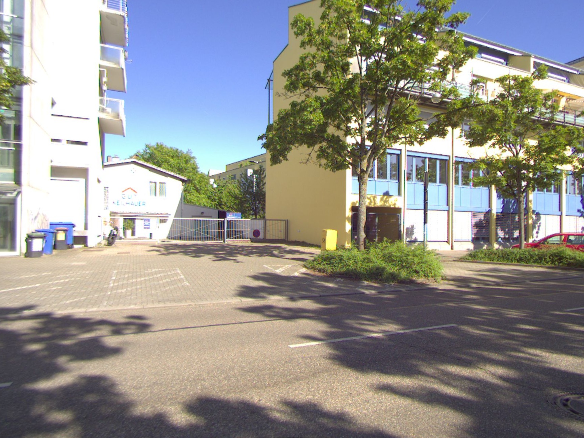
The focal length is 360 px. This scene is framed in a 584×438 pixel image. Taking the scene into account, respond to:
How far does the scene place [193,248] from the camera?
18.5 meters

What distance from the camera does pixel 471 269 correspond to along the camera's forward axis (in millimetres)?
13567

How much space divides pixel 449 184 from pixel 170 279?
65.1ft

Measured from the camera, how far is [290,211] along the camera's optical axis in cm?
2755

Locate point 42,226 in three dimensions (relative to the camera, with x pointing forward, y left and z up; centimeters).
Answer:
(1564, 1077, -29)

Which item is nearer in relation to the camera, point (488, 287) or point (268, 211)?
point (488, 287)

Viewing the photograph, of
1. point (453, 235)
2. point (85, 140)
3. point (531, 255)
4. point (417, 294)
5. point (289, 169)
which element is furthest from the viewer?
point (289, 169)

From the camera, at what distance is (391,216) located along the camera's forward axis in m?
22.8

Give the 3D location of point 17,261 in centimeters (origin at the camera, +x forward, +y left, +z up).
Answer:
(1243, 941, -141)

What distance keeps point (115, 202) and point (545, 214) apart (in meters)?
37.7

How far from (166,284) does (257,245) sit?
1156 centimetres

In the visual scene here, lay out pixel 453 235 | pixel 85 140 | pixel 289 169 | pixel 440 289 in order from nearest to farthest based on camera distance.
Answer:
pixel 440 289
pixel 85 140
pixel 453 235
pixel 289 169

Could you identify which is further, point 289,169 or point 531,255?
point 289,169

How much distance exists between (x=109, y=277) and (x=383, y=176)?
16.3 m

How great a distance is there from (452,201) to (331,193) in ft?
28.4

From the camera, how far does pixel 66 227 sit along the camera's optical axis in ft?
60.5

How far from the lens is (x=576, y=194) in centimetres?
2978

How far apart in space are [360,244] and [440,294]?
4261 millimetres

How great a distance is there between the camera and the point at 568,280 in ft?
39.1

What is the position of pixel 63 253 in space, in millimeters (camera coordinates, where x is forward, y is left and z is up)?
(14942, 9425, -1362)

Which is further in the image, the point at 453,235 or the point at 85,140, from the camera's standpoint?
the point at 453,235

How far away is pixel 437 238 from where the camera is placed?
23582 millimetres

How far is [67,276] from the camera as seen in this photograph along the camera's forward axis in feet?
32.7
